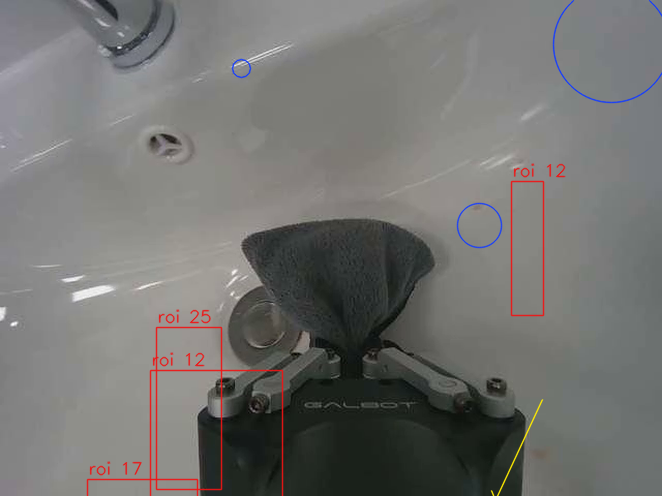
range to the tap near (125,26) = 0.219 metres
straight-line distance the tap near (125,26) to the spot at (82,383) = 0.265 metres
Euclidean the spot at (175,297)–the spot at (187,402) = 0.080 metres
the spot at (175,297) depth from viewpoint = 0.316 metres
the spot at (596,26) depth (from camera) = 0.165 metres
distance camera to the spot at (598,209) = 0.200 metres
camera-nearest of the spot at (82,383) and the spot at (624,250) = the spot at (624,250)
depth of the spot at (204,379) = 0.294 metres
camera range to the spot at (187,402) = 0.293 metres
